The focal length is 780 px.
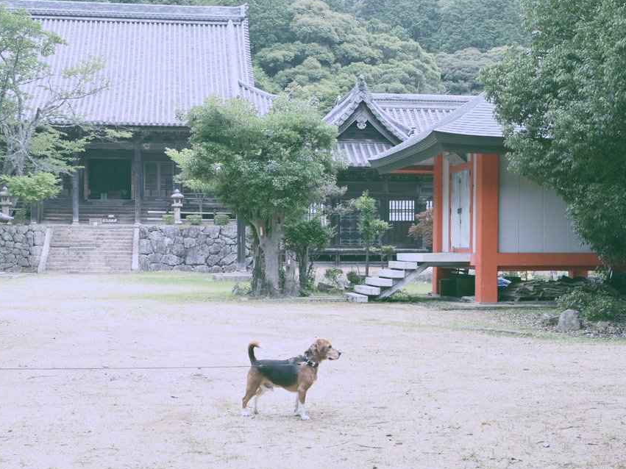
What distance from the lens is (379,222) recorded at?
1966 centimetres

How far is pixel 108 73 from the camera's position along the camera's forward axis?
32.6 meters

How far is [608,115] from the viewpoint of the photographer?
9.98 meters

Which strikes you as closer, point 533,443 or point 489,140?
point 533,443

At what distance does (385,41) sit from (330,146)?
32.0 metres

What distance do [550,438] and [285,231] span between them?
12640mm

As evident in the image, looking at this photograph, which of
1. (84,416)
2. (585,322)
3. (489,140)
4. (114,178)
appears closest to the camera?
(84,416)

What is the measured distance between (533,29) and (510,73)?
39.2 inches

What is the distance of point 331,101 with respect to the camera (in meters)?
38.2

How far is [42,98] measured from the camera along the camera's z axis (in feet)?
102

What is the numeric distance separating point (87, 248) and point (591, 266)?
56.0ft

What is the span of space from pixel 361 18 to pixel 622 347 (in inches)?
1842

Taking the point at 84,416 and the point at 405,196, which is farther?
the point at 405,196

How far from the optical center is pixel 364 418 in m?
5.46

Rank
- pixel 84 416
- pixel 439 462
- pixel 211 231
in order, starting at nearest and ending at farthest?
pixel 439 462 < pixel 84 416 < pixel 211 231

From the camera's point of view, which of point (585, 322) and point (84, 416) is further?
point (585, 322)

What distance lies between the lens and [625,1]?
1026cm

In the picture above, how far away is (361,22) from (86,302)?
1522 inches

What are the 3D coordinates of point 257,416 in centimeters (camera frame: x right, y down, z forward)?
(-39, 128, 549)

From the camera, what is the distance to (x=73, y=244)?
26999 mm

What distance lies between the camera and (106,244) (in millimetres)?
27200

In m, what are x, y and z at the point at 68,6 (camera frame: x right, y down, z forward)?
(-11.18, -10.39, 36.29)

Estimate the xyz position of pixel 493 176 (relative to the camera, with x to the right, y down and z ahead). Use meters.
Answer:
(3.68, -1.19, 15.93)
